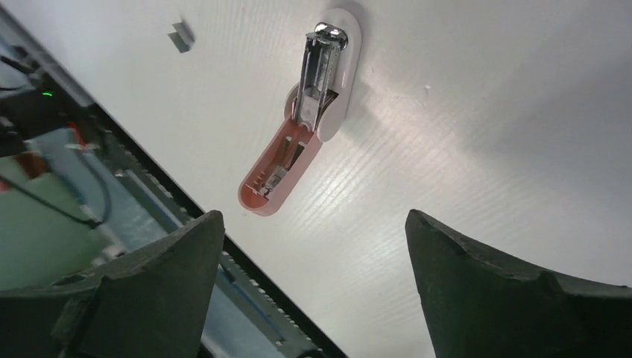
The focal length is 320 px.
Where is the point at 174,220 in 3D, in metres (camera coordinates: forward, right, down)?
(0.462, -0.209, 0.059)

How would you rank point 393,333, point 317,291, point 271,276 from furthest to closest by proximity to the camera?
1. point 271,276
2. point 317,291
3. point 393,333

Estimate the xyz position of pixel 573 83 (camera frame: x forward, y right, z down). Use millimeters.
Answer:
(119, 96, -36)

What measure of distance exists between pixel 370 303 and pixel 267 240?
0.119m

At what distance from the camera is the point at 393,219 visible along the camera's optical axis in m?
0.211

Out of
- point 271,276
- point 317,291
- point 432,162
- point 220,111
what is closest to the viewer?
point 432,162

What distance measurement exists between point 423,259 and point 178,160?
0.310 metres

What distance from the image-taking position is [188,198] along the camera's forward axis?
1.312 ft

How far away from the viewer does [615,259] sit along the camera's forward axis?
0.143 metres

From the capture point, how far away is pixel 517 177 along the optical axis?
5.89 inches

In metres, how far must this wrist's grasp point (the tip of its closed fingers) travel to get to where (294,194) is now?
0.112

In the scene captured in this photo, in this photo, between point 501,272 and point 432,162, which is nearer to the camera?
point 501,272

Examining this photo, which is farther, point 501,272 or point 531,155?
point 531,155

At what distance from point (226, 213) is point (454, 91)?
0.905 ft

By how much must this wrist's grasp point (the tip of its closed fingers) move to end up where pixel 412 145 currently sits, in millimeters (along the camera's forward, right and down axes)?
(24, 53, -35)

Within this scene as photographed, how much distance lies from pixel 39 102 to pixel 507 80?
0.565m

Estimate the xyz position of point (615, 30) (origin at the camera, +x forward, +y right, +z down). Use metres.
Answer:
(0.106, 0.099, -0.050)

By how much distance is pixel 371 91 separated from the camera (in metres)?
0.172

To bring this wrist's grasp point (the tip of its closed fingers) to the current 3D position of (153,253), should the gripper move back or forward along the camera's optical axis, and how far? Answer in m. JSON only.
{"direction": "back", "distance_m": 0.058}

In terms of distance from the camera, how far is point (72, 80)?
1.410 feet

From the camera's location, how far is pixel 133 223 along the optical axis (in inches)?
23.92

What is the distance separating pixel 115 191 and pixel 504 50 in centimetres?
62.0

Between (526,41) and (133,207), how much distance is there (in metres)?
0.594

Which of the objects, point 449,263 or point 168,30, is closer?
point 449,263

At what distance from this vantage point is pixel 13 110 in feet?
1.384

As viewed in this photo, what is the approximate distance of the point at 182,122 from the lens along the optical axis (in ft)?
1.006

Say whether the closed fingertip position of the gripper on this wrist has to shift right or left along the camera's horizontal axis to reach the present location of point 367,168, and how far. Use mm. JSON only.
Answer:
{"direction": "right", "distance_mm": 32}
